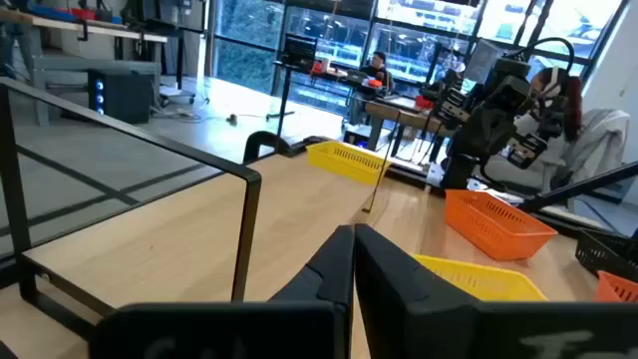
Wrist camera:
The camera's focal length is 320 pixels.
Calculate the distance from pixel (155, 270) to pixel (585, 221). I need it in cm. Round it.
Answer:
About 87 cm.
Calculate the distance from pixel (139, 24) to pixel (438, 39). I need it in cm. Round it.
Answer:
About 351 cm.
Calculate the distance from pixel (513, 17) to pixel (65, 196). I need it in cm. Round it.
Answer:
About 471 cm.
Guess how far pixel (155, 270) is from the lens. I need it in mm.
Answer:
271 mm from the camera.
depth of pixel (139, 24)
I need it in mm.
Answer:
It's 3344 mm away.
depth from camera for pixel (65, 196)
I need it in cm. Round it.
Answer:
I'd say 190 cm.
